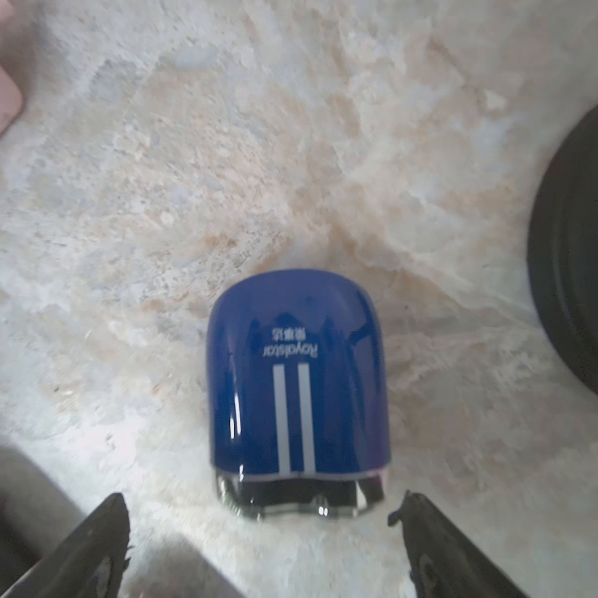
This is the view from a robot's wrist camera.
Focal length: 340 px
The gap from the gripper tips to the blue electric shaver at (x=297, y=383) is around 3.5 centimeters.
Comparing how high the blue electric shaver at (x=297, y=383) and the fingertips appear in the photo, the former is higher.
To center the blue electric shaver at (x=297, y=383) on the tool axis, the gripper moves 0.9 centimeters right and 3.1 centimeters up.
